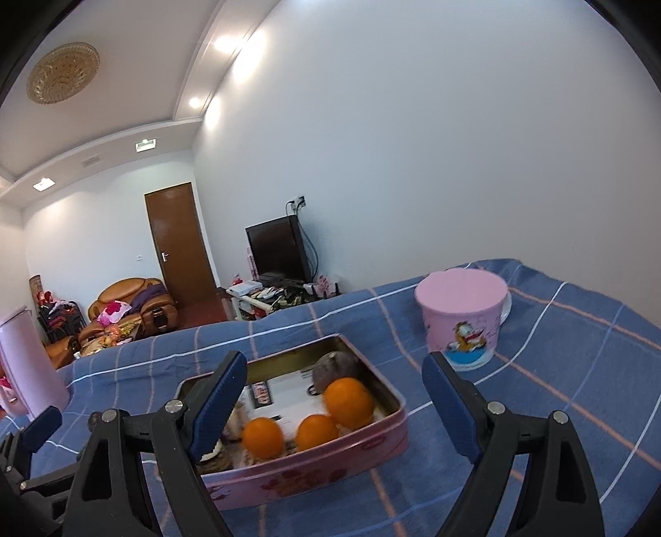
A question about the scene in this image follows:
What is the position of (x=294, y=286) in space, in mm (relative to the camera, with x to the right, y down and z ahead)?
(-256, 15, 1676)

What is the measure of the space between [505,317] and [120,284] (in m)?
4.278

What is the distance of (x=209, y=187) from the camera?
316.3 centimetres

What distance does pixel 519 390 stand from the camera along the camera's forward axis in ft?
0.589

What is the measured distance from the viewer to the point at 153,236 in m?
3.367

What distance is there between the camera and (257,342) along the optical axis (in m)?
0.318

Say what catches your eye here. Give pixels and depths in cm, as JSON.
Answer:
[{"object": "dark fruit", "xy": [334, 367], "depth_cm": 23.3}, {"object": "pink lidded cup", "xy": [462, 318], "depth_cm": 21.0}]

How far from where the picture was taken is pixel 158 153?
3.187 m

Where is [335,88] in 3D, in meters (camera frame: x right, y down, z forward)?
(0.010, -1.057, 1.069)

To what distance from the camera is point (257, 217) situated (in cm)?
221.1

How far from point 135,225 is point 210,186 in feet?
5.062

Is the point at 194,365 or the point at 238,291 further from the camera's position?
the point at 238,291

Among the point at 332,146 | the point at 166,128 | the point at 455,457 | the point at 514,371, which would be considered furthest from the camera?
the point at 166,128

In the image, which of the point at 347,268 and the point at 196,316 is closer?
the point at 347,268

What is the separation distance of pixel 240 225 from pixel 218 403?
2.787 m

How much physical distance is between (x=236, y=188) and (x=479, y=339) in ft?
8.827

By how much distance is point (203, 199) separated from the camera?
11.654 feet

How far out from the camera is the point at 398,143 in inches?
37.75
